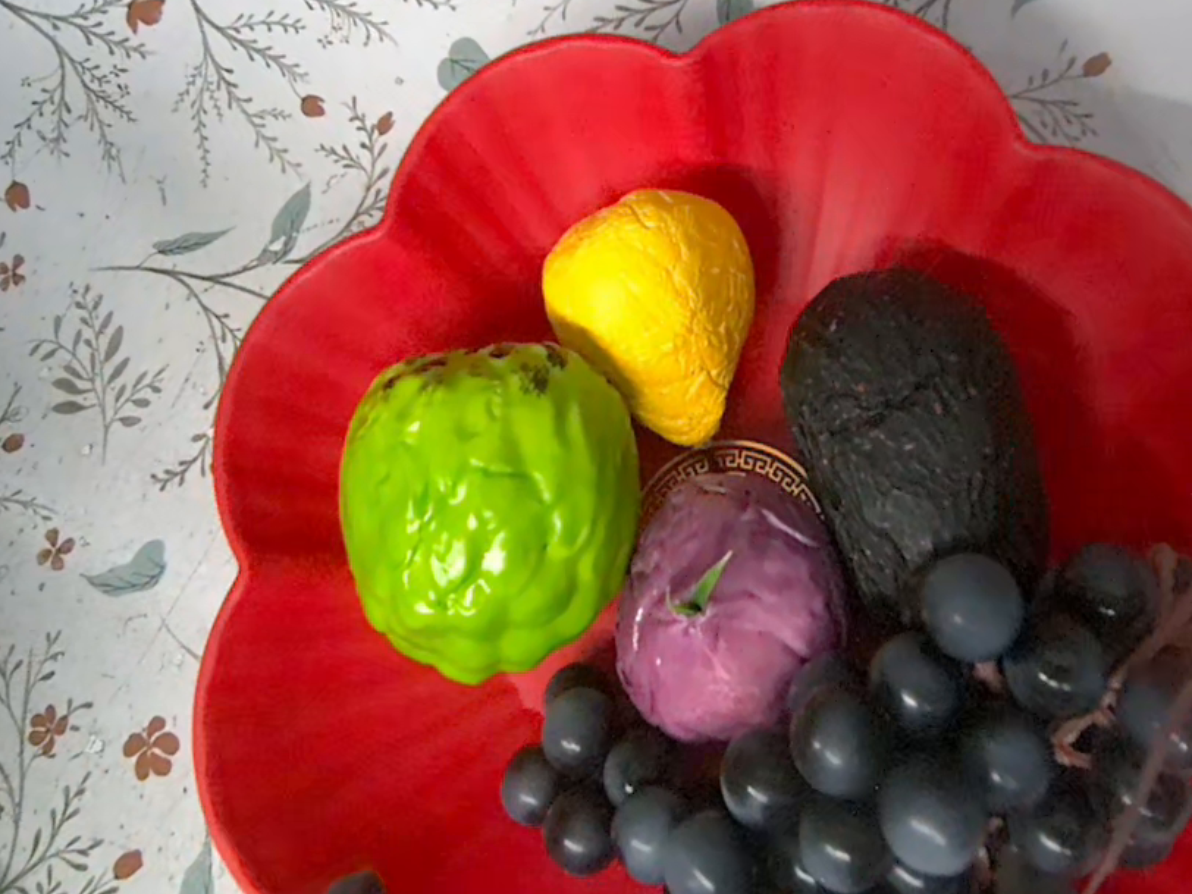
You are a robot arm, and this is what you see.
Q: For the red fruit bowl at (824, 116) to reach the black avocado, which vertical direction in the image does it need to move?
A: Down
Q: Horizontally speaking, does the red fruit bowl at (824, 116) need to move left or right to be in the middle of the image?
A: Left
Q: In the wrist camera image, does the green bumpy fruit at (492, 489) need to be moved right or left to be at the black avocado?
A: Right
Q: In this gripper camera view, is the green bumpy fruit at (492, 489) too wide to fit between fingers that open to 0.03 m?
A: Yes
